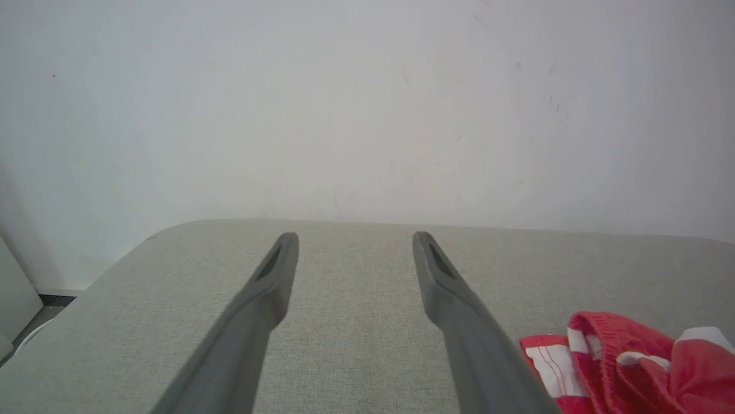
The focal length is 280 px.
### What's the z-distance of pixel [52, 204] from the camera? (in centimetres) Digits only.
60.9

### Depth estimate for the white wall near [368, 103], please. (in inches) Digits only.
20.5

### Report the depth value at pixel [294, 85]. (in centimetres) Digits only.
50.5

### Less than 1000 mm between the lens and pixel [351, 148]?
Yes.

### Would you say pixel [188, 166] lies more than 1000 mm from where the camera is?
No.

